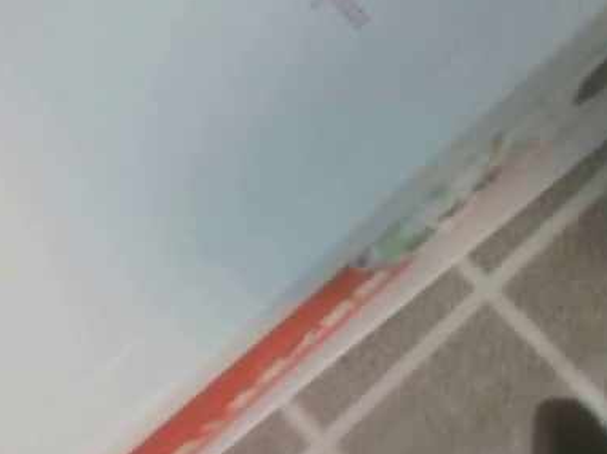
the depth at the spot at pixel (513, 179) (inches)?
Around 5.9 inches.
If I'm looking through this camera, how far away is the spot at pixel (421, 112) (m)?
Around 0.131 metres.
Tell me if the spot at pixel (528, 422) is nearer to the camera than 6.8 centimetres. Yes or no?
No.
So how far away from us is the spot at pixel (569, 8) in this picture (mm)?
Around 124 millimetres.
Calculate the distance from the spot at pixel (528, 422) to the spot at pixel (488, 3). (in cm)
Around 6.7 centimetres.
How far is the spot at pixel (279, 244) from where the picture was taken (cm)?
Around 13.9 centimetres.
